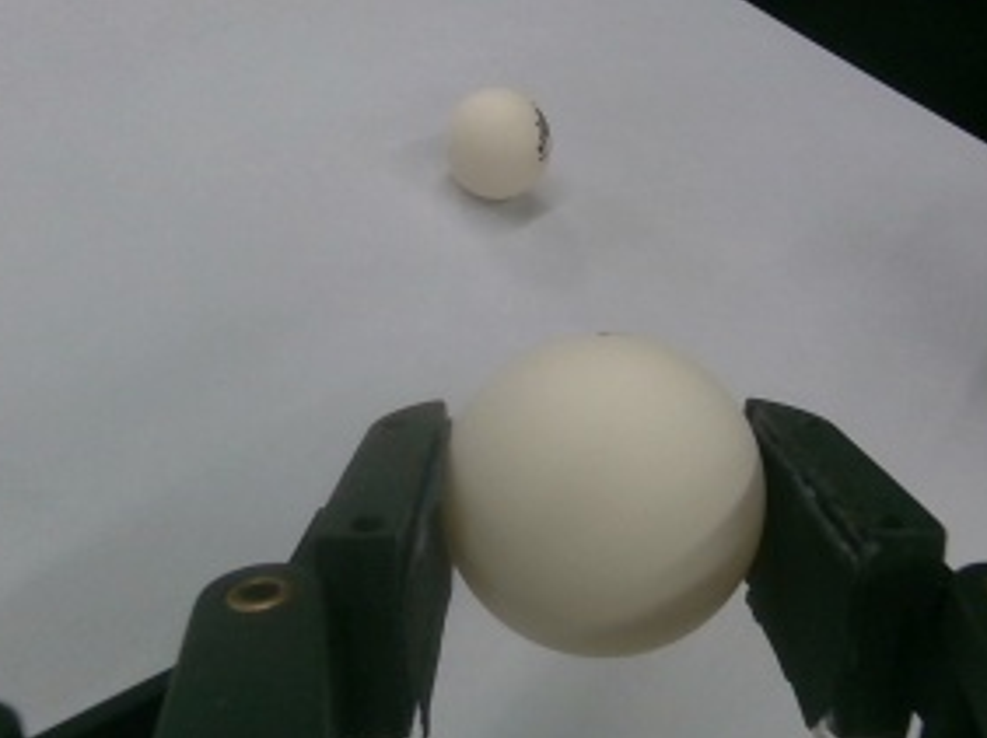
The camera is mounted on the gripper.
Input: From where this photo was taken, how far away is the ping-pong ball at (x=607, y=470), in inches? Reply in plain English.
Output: Along the camera's viewing axis, the ping-pong ball at (x=607, y=470) is 2.7 in out.
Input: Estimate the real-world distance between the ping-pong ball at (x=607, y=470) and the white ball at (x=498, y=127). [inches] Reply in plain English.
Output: Measured point to point, the ping-pong ball at (x=607, y=470) and the white ball at (x=498, y=127) are 8.9 in apart.
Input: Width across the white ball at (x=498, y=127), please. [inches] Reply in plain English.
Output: Width-wise, the white ball at (x=498, y=127) comes in at 1.4 in.
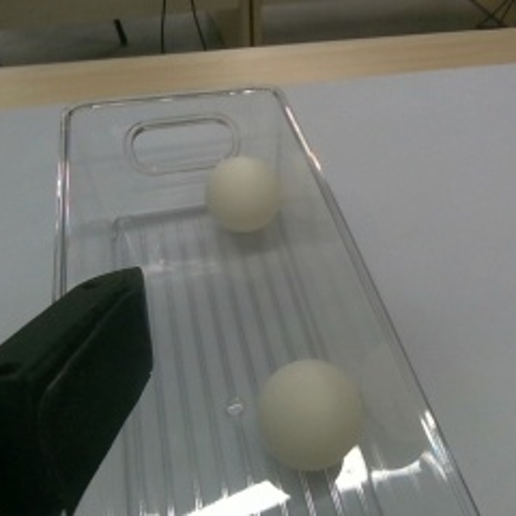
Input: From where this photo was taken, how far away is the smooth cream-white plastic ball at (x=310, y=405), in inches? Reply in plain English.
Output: Along the camera's viewing axis, the smooth cream-white plastic ball at (x=310, y=405) is 6.5 in out.
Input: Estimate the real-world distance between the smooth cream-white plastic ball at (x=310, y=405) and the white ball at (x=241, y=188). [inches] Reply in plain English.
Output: Measured point to point, the smooth cream-white plastic ball at (x=310, y=405) and the white ball at (x=241, y=188) are 4.6 in apart.
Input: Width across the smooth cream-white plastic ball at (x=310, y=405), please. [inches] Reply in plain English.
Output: Width-wise, the smooth cream-white plastic ball at (x=310, y=405) comes in at 1.5 in.
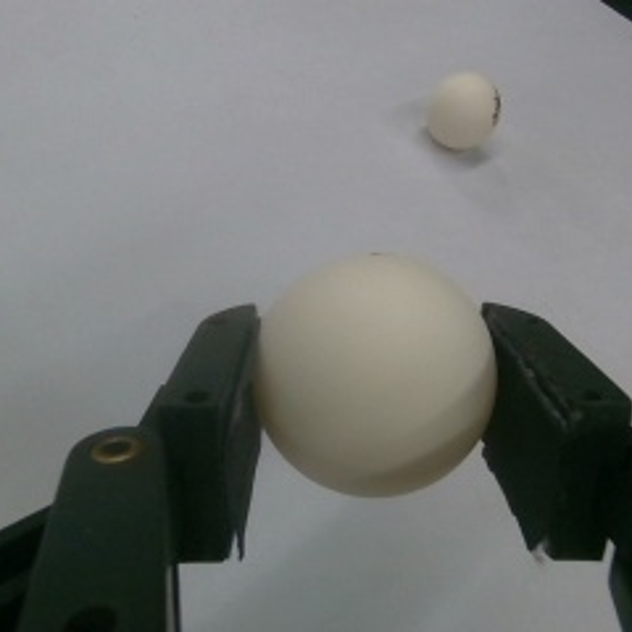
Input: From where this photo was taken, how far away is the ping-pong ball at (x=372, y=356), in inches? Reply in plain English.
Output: Along the camera's viewing axis, the ping-pong ball at (x=372, y=356) is 3.0 in out.
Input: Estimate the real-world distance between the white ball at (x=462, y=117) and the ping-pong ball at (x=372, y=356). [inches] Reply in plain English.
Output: Measured point to point, the white ball at (x=462, y=117) and the ping-pong ball at (x=372, y=356) are 10.0 in apart.
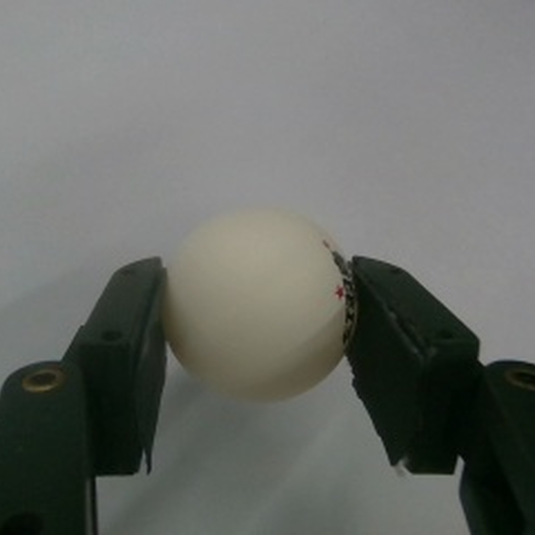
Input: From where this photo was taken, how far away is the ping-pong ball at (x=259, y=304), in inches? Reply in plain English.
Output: Along the camera's viewing axis, the ping-pong ball at (x=259, y=304) is 2.8 in out.
